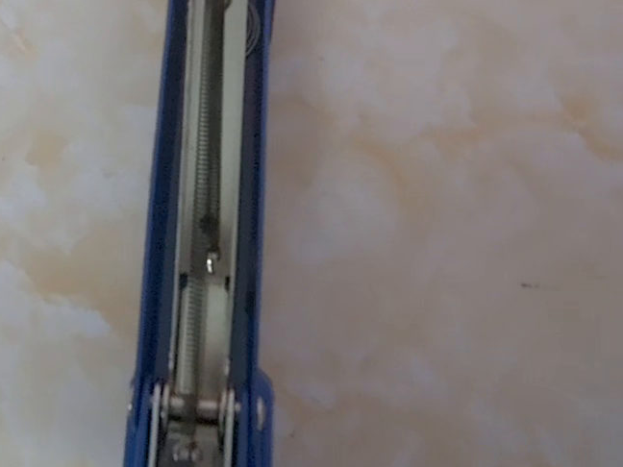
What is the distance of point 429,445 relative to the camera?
156 millimetres

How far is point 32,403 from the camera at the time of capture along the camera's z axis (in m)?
0.148

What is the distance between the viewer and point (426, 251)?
16.1 cm

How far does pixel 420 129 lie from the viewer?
16.4 cm

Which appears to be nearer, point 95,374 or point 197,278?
point 197,278

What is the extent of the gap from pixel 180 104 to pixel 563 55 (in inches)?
3.74

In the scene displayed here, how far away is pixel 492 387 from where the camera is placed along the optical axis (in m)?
0.159

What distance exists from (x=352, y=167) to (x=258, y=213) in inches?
1.43

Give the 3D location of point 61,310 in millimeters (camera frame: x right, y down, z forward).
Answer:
(-61, 18, 150)

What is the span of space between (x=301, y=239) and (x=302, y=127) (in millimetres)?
26

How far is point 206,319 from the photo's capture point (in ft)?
0.425

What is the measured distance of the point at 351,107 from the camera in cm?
16.3

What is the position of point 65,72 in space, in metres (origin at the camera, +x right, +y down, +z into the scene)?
(-0.064, -0.039, 0.157)

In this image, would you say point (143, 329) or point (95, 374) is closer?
point (143, 329)

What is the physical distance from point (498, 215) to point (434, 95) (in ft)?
0.099

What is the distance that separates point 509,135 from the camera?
166 mm

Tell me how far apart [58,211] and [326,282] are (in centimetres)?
6.7

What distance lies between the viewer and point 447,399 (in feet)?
0.517

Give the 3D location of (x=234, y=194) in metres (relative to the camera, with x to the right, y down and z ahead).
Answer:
(-0.017, -0.008, 0.133)

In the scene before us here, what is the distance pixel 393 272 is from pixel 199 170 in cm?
5.3
